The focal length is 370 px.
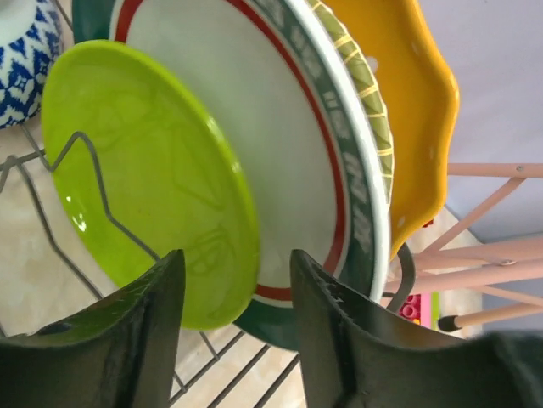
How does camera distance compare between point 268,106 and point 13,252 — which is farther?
point 13,252

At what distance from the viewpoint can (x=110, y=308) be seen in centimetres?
8.3

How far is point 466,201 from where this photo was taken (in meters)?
0.59

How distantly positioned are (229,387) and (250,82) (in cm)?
23.2

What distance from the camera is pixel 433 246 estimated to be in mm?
422

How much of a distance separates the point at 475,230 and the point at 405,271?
44.5 centimetres

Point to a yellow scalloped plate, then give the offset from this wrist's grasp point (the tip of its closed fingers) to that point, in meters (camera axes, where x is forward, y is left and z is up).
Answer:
[409, 111], offset (0.022, -0.076, 0.063)

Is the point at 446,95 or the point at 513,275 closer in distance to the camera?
the point at 446,95

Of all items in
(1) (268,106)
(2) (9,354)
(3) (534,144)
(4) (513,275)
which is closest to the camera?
(2) (9,354)

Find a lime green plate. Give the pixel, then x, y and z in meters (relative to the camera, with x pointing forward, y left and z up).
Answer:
(152, 188), at (0.172, 0.057, 0.007)

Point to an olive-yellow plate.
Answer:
[369, 111]

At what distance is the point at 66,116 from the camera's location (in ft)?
0.58

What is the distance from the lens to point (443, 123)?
161 millimetres

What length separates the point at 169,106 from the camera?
149mm

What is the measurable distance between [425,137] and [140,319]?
0.14 metres

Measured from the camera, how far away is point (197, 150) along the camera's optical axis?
0.15 meters

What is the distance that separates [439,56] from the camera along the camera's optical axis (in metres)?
0.15

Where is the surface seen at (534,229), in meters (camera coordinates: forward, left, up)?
(0.602, -0.415, -0.040)

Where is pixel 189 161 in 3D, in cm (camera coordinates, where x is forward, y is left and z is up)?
(15.5, 3.5, 1.8)

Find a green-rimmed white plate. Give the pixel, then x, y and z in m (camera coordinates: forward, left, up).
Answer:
(270, 144), at (0.139, 0.001, 0.022)
